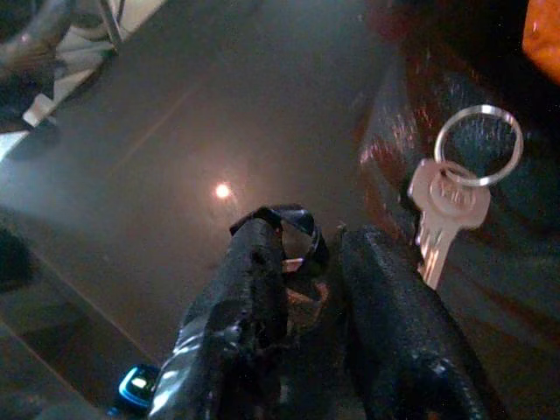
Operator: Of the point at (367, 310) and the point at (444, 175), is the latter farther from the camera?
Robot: Yes.
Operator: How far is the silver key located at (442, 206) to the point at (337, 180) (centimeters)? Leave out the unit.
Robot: 3.4
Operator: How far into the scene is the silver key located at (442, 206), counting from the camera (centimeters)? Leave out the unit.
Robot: 10.0
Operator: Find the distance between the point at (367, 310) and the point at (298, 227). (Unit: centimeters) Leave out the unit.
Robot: 3.6
